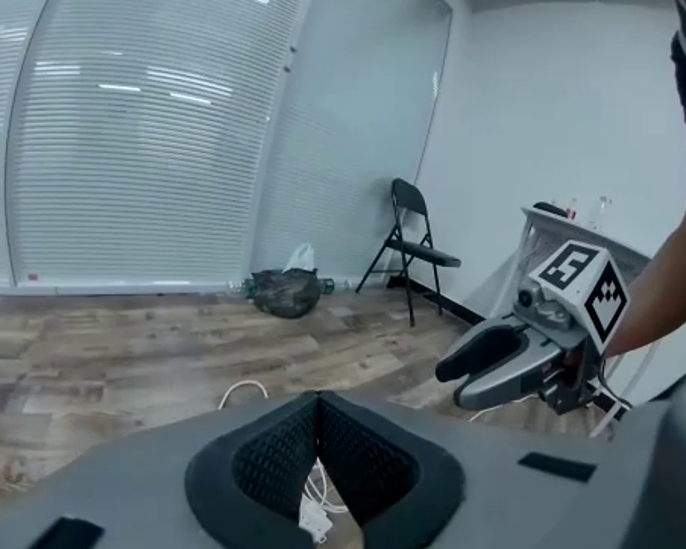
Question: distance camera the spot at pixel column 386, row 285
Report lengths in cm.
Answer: Looks like 182.0 cm.

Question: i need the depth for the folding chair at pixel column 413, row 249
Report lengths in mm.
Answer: Around 1289 mm.

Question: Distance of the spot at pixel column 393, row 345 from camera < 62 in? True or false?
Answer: true

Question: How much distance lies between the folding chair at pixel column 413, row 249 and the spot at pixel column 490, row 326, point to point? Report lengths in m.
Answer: I get 1.096 m.

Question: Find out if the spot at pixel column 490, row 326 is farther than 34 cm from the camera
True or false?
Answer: false

